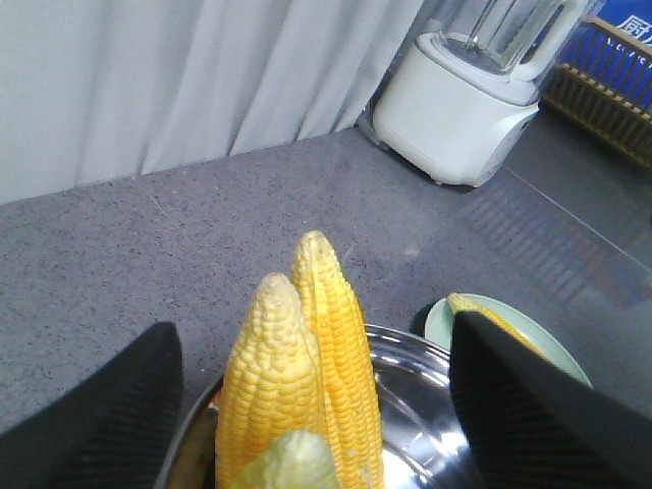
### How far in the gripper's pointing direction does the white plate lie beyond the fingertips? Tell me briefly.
Roughly 338 mm ahead of the tips.

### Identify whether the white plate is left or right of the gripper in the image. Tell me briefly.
Looks like right.

